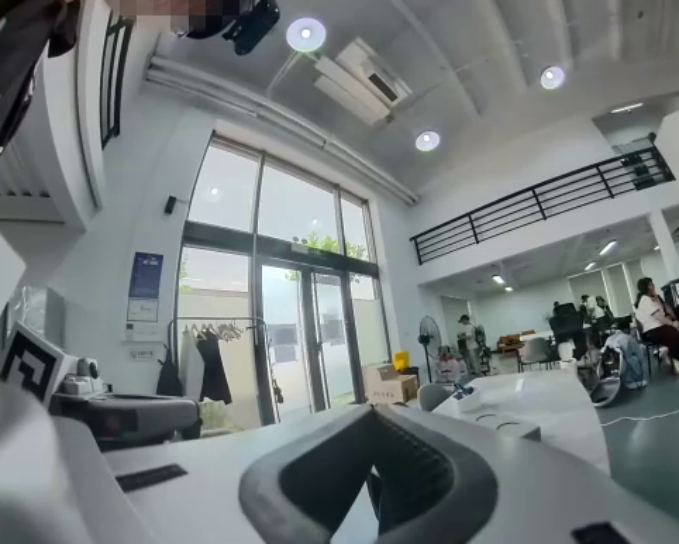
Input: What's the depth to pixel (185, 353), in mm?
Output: It's roughly 1702mm from the lens.
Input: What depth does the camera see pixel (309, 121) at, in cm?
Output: I'd estimate 342.8cm.
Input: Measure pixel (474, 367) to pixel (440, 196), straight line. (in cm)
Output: Roughly 452.6cm in a straight line.
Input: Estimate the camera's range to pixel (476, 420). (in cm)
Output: The depth is 50.1cm.
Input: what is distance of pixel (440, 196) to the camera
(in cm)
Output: Its depth is about 505.5cm.
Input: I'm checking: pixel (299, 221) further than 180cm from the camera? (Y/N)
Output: Y.
